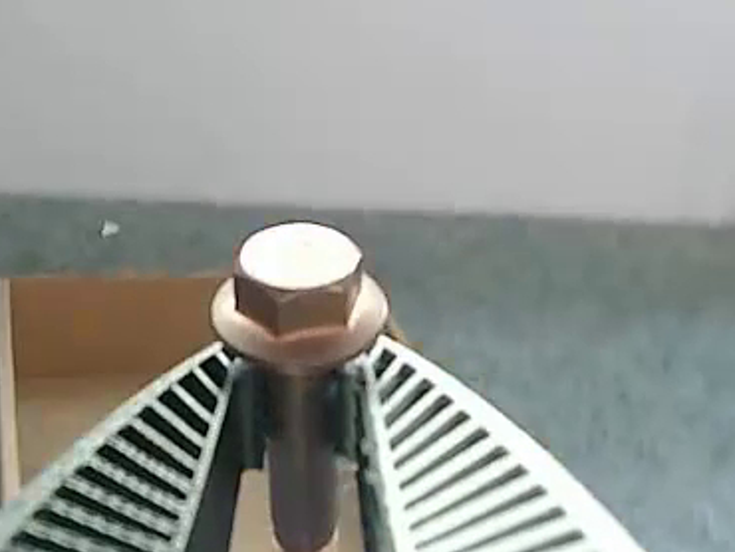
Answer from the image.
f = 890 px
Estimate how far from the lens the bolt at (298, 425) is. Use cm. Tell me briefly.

About 12.4 centimeters.

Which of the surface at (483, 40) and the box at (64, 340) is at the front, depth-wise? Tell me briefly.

The box at (64, 340), it seems.

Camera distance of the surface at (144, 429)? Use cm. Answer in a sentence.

The surface at (144, 429) sits about 10.6 centimeters away.

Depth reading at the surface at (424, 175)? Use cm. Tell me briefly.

About 54.3 centimeters from the camera.

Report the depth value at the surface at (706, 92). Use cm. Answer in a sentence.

The surface at (706, 92) sits about 56.7 centimeters away.

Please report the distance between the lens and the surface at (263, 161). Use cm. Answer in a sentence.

The camera is 50.6 centimeters from the surface at (263, 161).

